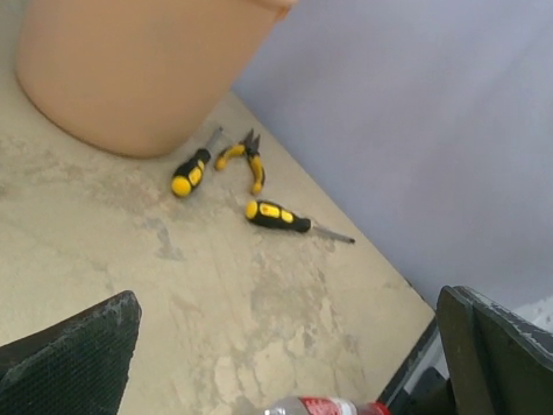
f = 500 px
Measure the gap from the fingertips to the orange bin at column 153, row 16. [meters] Tell me briefly. About 0.379 m straight-line.
